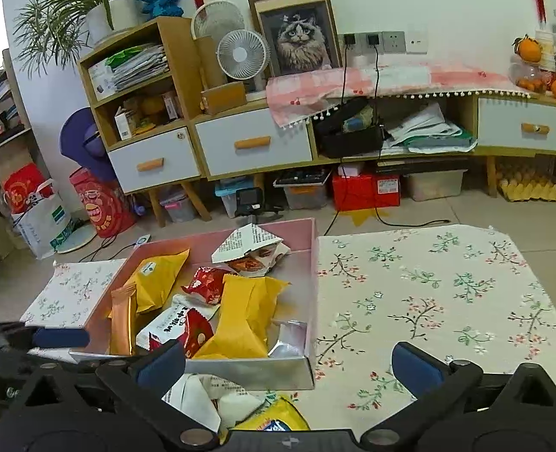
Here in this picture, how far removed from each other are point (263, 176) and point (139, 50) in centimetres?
63.8

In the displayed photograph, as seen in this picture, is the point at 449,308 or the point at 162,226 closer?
the point at 449,308

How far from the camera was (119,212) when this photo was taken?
1320mm

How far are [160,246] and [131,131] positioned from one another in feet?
2.834

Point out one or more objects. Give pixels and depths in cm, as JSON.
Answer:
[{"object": "box", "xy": [247, 371], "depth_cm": 22.0}]

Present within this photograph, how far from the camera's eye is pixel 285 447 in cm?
4.9

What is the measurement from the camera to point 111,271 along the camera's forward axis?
0.463 meters

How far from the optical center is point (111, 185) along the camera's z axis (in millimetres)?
1273

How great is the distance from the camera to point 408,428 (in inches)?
2.08

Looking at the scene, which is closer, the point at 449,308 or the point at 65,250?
the point at 449,308

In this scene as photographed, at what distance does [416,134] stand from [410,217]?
0.268 meters

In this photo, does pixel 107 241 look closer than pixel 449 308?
No

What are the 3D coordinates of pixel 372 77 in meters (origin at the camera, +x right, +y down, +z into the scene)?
(0.276, -0.457, 0.867)

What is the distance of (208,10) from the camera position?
0.980 meters

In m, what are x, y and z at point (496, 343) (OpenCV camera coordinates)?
(0.191, 0.097, 0.216)

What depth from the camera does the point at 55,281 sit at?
1.597ft

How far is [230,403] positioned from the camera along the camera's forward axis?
0.205m

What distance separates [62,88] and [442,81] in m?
1.634
